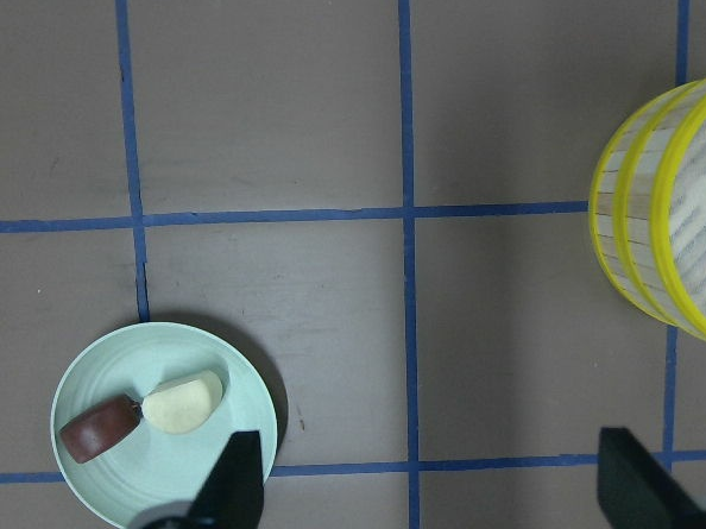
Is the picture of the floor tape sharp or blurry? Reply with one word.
Sharp
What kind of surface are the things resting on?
They are on a plain grey surface marked with a grid of blue lines.
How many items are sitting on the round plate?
Two items
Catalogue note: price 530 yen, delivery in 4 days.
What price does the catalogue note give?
The note gives a price of 530 yen.
Horizontal alignment with the cream bun at (184, 402) requires moving which way, left or right?
left
